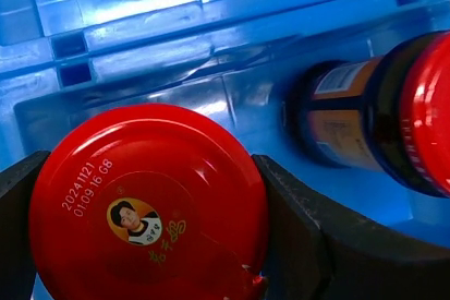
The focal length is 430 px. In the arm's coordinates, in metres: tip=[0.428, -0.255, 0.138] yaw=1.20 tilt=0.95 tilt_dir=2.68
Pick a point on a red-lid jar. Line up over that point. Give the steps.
Red-lid jar: at (148, 220)
Going straight down, the gripper lands at: (150, 163)
Error right in the image ≈ -0.003 m
Error up in the image ≈ -0.013 m
Image right, in the arm's axes = (cos(yaw), sin(yaw)) = (cos(1.20), sin(1.20)) = (0.362, 0.932)
Image up, in the arm's axes = (-sin(yaw), cos(yaw)) = (-0.932, 0.362)
Move = error right · image right + error up · image up = -0.003 · (0.362, 0.932) + (-0.013) · (-0.932, 0.362) = (0.011, -0.008) m
Target = tip + move = (0.428, -0.255) + (0.011, -0.008) = (0.439, -0.263) m
Distance to move = √(0.011² + (-0.008)²) = 0.014 m
Already lined up (within 0.02 m)? 0.014 < 0.02, so yes
